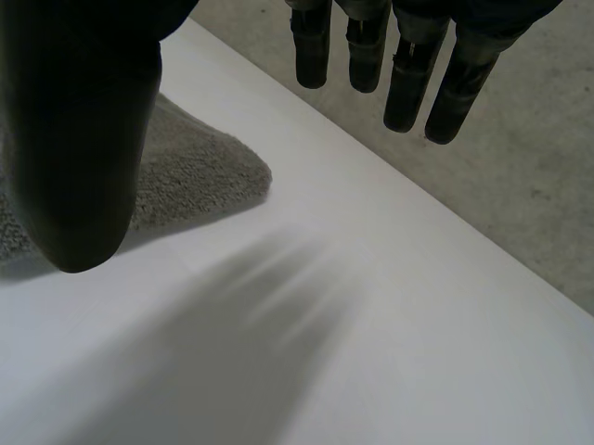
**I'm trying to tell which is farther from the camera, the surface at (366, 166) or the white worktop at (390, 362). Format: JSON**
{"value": "surface at (366, 166)"}

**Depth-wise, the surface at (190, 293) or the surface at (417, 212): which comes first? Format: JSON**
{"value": "surface at (190, 293)"}

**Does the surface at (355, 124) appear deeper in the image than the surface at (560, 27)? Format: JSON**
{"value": true}

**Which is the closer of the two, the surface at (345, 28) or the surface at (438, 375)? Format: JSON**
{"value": "surface at (438, 375)"}

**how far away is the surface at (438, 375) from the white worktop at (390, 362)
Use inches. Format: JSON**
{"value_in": 1.9}

